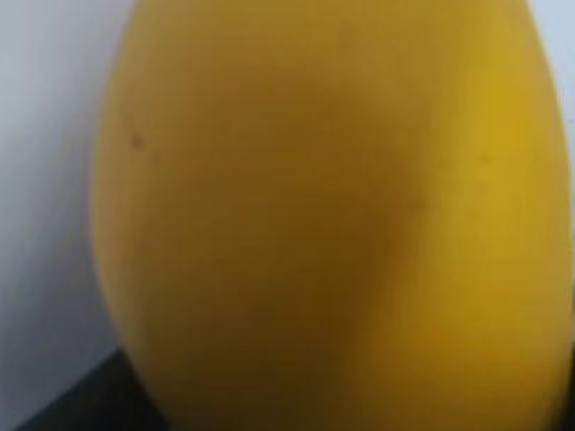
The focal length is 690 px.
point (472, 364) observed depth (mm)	77
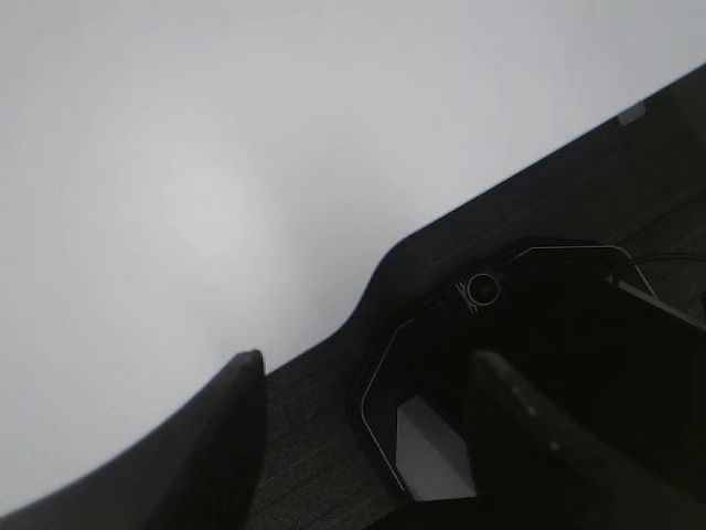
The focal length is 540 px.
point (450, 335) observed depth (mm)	931
